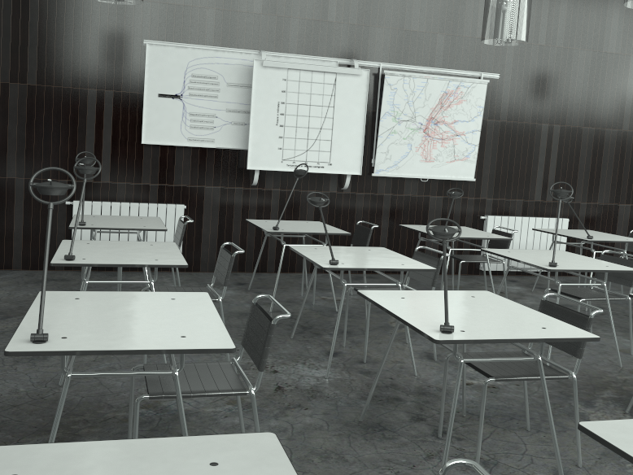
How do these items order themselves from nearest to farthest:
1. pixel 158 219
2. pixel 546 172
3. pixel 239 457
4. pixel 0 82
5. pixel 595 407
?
pixel 239 457 → pixel 595 407 → pixel 158 219 → pixel 0 82 → pixel 546 172

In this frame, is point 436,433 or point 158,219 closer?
point 436,433

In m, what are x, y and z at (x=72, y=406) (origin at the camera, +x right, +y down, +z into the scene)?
(-1.19, 0.82, 3.55)

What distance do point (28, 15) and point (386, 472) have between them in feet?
18.1

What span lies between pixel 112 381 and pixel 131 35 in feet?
13.3

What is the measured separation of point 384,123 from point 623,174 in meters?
3.13

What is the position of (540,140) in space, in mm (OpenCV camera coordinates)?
(2551, -1107, 8164)

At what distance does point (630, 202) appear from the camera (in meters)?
8.60

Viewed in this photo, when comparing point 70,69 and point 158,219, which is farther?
point 70,69

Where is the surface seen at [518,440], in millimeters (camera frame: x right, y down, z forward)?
(960, 963, 3462)

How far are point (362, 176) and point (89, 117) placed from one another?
281 centimetres

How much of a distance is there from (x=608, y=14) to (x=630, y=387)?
5376 millimetres

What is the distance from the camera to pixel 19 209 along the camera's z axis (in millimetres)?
6800

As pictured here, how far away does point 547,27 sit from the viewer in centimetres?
802

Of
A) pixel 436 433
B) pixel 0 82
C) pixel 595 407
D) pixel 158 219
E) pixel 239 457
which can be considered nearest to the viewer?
pixel 239 457

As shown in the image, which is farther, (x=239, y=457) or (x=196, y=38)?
(x=196, y=38)

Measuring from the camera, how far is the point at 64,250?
4143mm

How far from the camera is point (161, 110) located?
6982 mm

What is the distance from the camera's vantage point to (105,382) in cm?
391

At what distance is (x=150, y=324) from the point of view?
260 cm

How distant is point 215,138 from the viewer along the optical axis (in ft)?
23.5

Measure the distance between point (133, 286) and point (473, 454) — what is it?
13.1ft

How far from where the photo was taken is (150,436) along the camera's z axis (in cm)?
326
